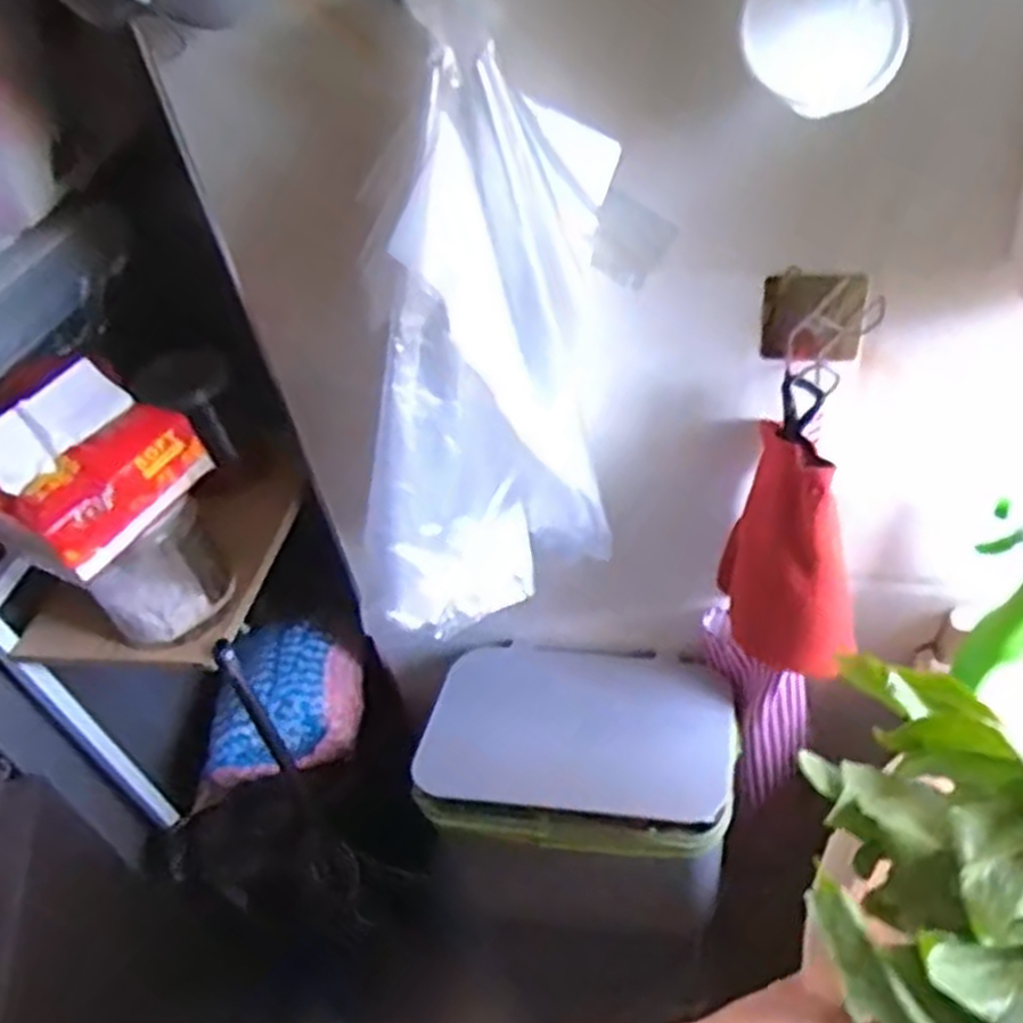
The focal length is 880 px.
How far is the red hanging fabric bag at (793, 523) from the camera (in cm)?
64.7
